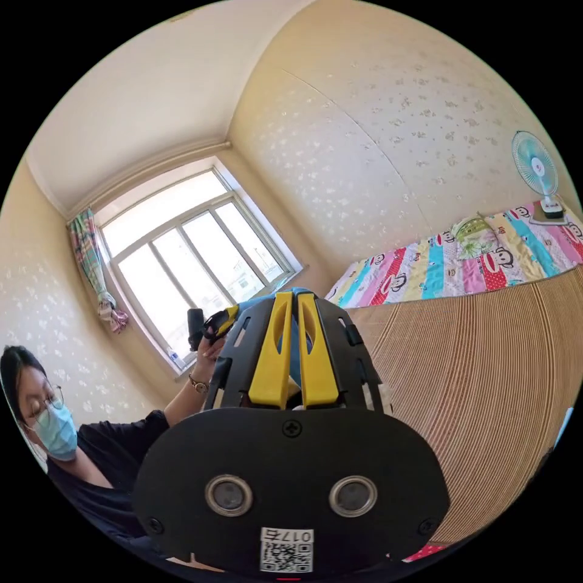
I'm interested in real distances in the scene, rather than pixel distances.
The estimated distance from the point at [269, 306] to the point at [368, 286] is one hundred eleven centimetres.
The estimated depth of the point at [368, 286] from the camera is one hundred eight centimetres.
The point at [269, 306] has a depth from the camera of ten centimetres.
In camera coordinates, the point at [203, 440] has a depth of four centimetres.
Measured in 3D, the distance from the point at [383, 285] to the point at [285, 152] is one hundred fifty-one centimetres.
